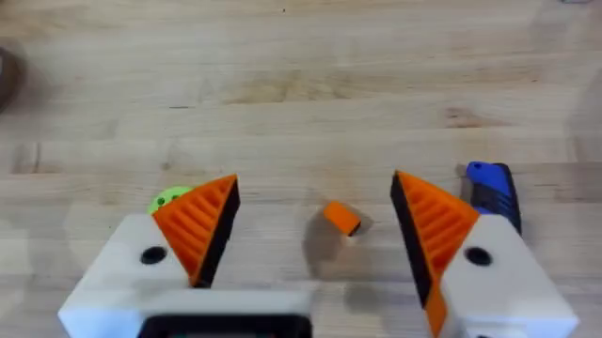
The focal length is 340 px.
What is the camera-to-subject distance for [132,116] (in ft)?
1.60

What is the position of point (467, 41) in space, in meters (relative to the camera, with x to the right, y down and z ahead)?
(0.207, -0.157, 0.439)

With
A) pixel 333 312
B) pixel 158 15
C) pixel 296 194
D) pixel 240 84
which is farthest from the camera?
pixel 158 15

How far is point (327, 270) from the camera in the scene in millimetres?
403

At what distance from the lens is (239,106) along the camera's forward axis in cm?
46.8

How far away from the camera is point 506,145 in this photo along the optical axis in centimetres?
40.4

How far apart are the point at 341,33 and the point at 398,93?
11.6 cm

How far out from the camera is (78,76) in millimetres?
520

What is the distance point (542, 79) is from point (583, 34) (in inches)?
3.05

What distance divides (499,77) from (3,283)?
2.293 feet

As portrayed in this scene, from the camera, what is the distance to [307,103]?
0.45 meters

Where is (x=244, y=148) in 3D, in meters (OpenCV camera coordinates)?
(-0.080, -0.020, 0.453)

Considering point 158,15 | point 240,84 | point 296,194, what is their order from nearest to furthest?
point 296,194, point 240,84, point 158,15

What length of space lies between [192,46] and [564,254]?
536 millimetres

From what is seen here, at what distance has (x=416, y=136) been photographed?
42.3 centimetres

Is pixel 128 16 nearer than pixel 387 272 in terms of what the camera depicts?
No

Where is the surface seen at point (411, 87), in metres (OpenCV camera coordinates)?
(0.135, -0.097, 0.437)

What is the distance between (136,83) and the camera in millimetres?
501

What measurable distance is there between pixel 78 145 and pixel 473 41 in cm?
55.7

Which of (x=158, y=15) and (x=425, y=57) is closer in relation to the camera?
(x=425, y=57)

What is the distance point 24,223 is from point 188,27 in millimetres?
360

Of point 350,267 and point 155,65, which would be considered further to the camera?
point 155,65

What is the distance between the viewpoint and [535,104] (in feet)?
1.34
